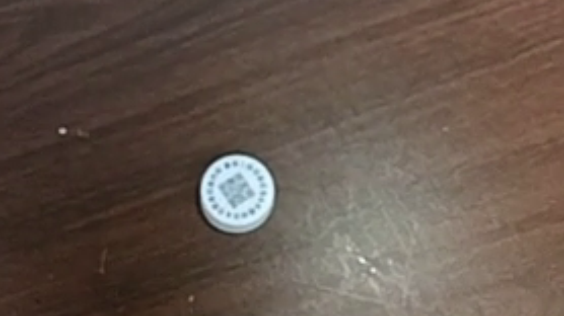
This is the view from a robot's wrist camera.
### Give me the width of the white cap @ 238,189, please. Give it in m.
0.03

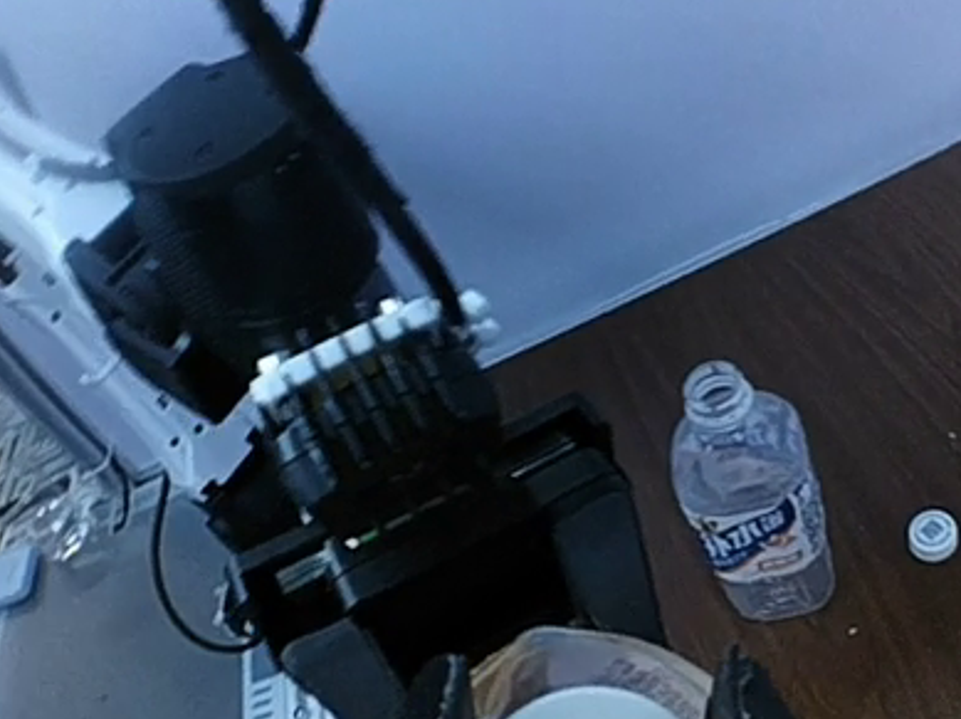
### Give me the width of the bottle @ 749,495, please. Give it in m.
0.07

